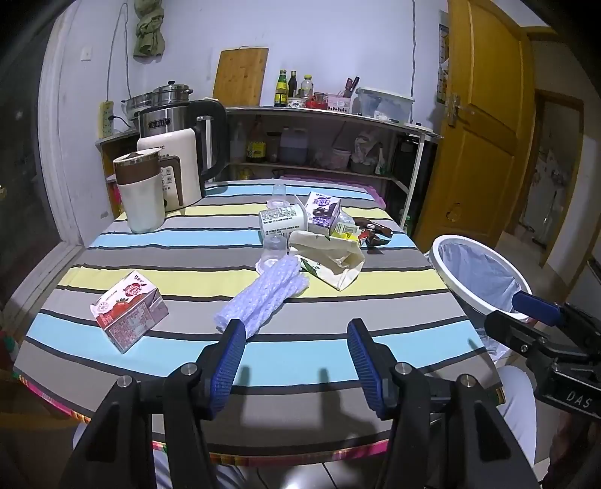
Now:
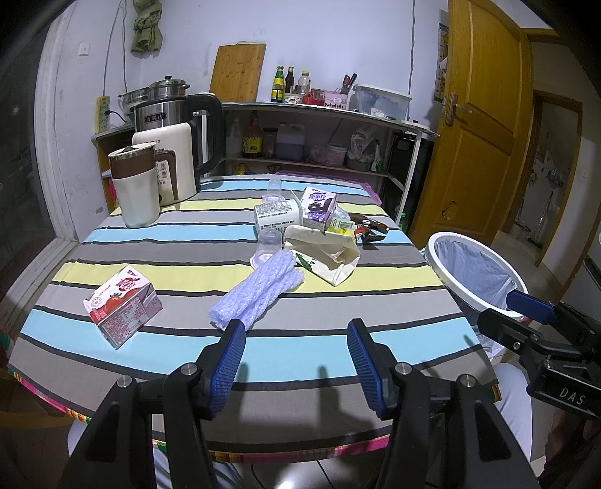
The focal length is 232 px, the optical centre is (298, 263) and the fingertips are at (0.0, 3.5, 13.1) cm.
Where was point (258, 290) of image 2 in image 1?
[263, 296]
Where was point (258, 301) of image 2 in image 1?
[264, 307]
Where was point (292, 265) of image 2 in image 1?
[297, 270]
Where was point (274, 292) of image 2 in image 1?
[279, 297]
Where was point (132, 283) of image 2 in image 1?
[139, 288]
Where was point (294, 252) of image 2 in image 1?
[299, 258]
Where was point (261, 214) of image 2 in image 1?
[266, 220]
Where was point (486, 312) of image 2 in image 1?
[494, 315]
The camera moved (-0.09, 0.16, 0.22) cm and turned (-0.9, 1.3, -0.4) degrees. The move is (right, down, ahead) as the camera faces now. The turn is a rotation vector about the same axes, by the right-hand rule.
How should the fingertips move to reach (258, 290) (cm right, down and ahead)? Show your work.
Same point in image 1: (263, 296)
Lens distortion: small
Corrected for the turn = (263, 296) rotated by (0.9, -1.3, 0.4) degrees = (257, 292)
Parallax in y = 292 - 290 = 2 px, too small to triangulate
Depth: about 20.8 cm
Right of the camera = (x - centre x) * depth / focal length = (258 - 298) * 20.8 / 232 = -3.6 cm
Down from the camera = (y - centre y) * depth / focal length = (290 - 263) * 20.8 / 232 = 2.4 cm
From the fingertips = (right, down, depth) - fingertips = (-3.6, 2.4, 20.8) - (0.0, 3.5, 13.1) = (-3.6, -1.1, 7.7) cm
Is that point where the fingertips would close? no
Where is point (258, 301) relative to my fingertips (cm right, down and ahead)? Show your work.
Same point in image 1: (264, 307)
Lens distortion: small
Corrected for the turn = (264, 307) rotated by (0.9, -1.3, 0.4) degrees = (258, 303)
Parallax in y = 303 - 301 = 2 px, too small to triangulate
Depth: about 20.8 cm
Right of the camera = (x - centre x) * depth / focal length = (258 - 298) * 20.8 / 232 = -3.6 cm
Down from the camera = (y - centre y) * depth / focal length = (301 - 263) * 20.8 / 232 = 3.4 cm
From the fingertips = (right, down, depth) - fingertips = (-3.6, 3.4, 20.8) - (0.0, 3.5, 13.1) = (-3.6, -0.1, 7.7) cm
Is that point where the fingertips would close? no
